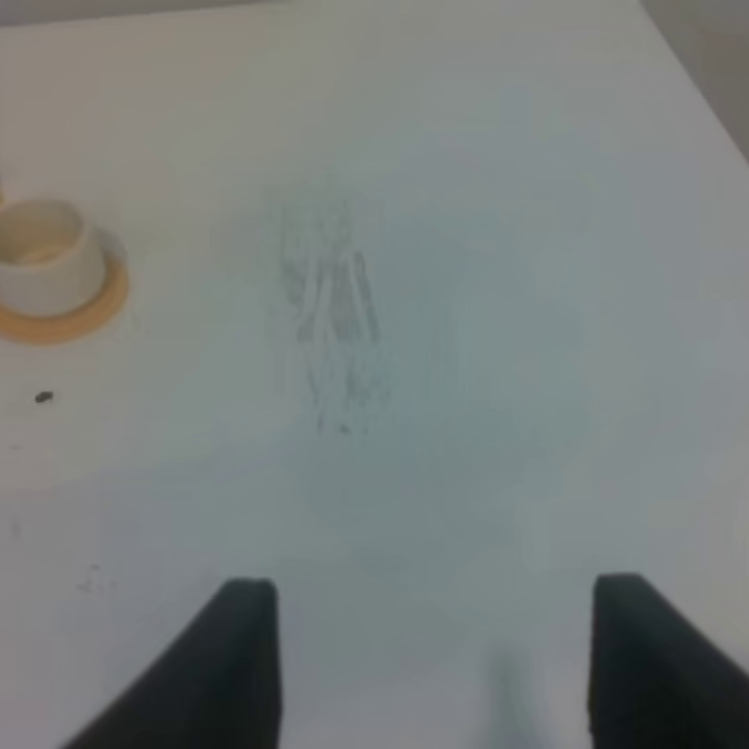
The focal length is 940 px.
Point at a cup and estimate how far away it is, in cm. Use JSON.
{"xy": [36, 258], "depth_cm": 49.5}
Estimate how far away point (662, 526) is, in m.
0.408
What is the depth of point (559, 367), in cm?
46.6
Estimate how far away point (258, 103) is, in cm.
61.0
